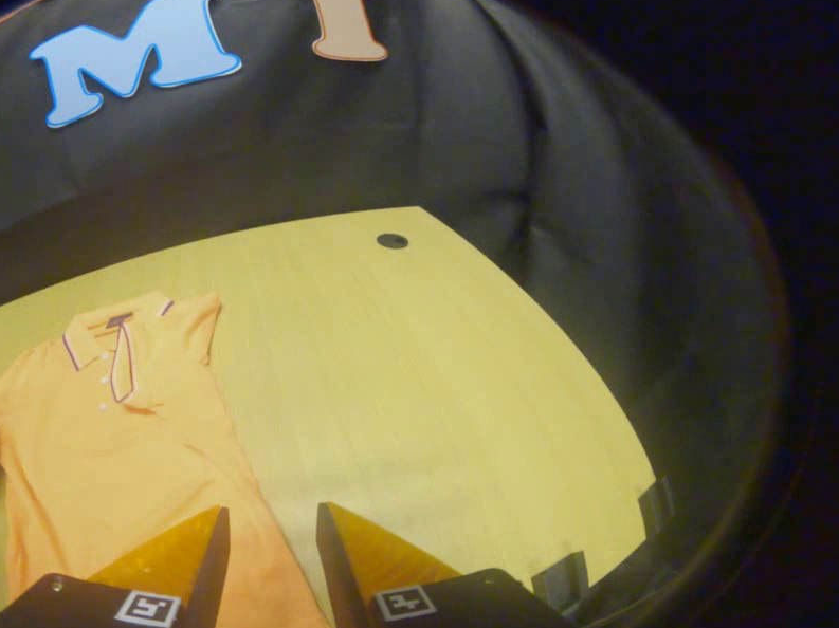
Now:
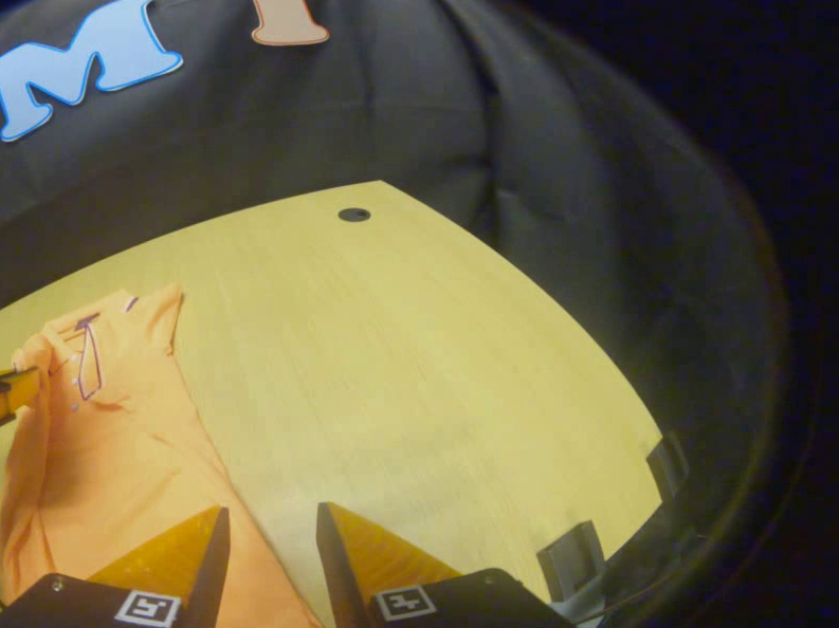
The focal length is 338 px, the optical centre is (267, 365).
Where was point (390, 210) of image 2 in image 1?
[427, 239]
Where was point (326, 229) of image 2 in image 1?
[363, 252]
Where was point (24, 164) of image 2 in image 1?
[67, 153]
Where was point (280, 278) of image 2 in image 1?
[319, 298]
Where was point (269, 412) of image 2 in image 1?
[302, 431]
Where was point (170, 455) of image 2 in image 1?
[203, 463]
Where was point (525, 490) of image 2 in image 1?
[526, 519]
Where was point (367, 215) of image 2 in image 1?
[404, 242]
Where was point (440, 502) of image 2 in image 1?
[451, 525]
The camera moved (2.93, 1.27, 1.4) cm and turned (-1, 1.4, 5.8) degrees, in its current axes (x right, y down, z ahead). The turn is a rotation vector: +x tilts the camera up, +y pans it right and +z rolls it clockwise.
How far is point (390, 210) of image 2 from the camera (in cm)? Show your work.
Same point in image 1: (427, 239)
Lens distortion: too large to triangulate
Depth ≈ 47.9 cm
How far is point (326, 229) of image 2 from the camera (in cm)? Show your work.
Same point in image 1: (363, 252)
Lens distortion: too large to triangulate
Depth ≈ 47.5 cm
